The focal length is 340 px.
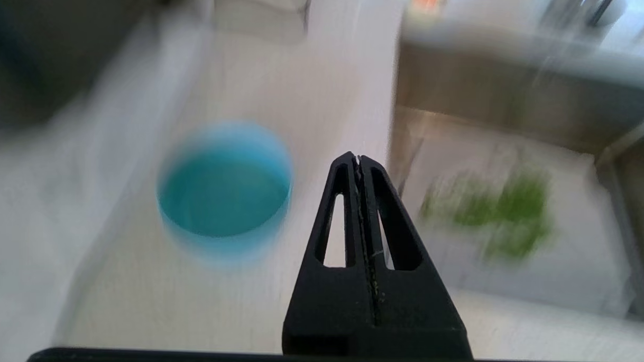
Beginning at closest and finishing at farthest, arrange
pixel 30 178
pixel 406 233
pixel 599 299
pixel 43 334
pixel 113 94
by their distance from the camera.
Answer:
pixel 406 233
pixel 43 334
pixel 30 178
pixel 113 94
pixel 599 299

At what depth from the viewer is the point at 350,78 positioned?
43.5 cm

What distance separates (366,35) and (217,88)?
224 mm

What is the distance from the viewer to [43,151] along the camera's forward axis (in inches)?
13.30

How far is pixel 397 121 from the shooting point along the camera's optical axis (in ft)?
2.192

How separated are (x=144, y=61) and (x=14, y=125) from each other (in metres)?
0.164

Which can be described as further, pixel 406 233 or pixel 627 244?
pixel 627 244

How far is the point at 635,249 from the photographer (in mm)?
600

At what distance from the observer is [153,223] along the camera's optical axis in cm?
33.0

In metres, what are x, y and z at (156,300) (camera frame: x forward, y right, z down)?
(0.299, -0.145, 0.105)

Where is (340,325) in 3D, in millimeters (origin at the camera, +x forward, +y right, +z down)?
(68, 4, 29)

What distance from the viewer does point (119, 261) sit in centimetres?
31.1

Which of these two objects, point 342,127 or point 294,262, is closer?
point 294,262

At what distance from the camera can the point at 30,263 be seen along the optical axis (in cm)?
30.1

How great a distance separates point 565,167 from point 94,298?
0.778m

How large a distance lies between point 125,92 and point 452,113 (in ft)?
1.745

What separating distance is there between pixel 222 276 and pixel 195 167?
0.102 metres

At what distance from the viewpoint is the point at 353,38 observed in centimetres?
47.8

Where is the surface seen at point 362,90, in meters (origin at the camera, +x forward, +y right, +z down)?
(0.425, 0.051, -0.113)

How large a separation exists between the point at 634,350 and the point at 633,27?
52.2 cm

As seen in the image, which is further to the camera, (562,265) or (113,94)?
(562,265)

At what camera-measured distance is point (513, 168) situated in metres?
0.639

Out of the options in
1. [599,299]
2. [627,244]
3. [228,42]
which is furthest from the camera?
[627,244]
